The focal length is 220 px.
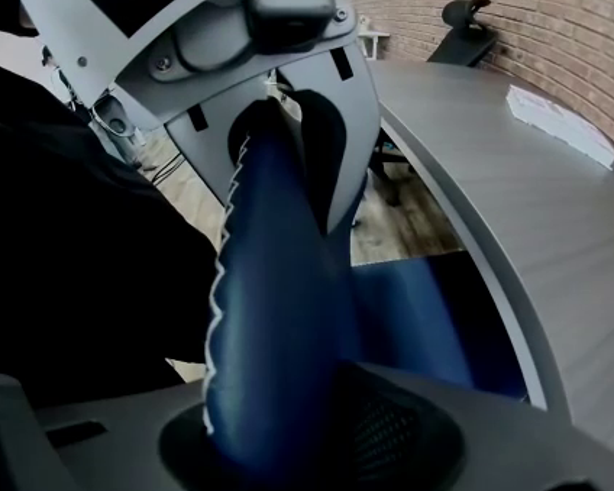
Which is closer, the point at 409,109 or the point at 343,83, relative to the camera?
the point at 343,83

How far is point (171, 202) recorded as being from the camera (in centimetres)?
148.1

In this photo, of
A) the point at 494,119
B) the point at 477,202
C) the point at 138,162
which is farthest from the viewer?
the point at 138,162

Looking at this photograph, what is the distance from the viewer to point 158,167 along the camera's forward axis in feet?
6.087

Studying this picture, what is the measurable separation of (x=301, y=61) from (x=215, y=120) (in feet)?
0.146

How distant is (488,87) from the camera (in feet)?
1.304

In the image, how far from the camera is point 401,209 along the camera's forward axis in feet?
3.722

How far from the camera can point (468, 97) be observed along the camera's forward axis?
34.2 centimetres

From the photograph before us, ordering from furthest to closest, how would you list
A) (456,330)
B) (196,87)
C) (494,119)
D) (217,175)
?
1. (456,330)
2. (494,119)
3. (217,175)
4. (196,87)

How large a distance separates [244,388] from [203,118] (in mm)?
104

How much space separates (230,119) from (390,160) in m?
1.345

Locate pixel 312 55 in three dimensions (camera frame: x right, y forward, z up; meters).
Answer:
(0.002, 0.075, 0.079)

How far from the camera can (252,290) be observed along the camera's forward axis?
6.8cm

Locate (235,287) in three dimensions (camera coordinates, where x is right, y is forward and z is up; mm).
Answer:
(-22, 66, -13)

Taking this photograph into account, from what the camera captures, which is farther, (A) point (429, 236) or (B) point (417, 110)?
(A) point (429, 236)

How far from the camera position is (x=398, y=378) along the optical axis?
0.068 m

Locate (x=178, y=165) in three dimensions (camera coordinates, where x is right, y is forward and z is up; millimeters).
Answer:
(-1175, 1792, 736)

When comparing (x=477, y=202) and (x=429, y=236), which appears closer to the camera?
(x=477, y=202)

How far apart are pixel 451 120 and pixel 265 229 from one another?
0.358 meters

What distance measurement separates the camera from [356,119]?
9.6 cm

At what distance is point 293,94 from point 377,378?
0.416 feet

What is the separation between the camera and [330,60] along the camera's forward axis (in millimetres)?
77

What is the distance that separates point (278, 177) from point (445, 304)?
0.468 m
